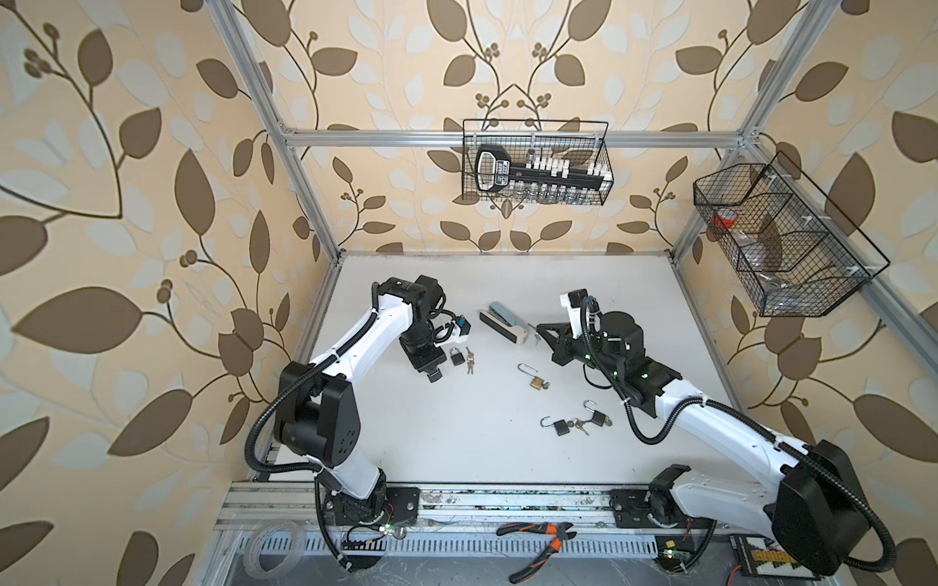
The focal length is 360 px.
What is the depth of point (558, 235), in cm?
120.7
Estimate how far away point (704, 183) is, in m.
0.866
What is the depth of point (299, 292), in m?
1.011
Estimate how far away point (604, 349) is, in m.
0.630
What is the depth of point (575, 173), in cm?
83.7
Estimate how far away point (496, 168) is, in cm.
85.3
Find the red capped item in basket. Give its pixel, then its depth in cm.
(726, 218), 89.1 cm
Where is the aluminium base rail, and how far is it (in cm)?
(451, 521), 73.8 cm
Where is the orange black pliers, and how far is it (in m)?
(561, 532), 0.716 m
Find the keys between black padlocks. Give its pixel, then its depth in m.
(578, 423), 0.866 m
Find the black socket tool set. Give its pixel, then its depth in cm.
(529, 177), 84.0 cm
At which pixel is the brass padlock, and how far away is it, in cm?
(537, 383), 92.8 cm
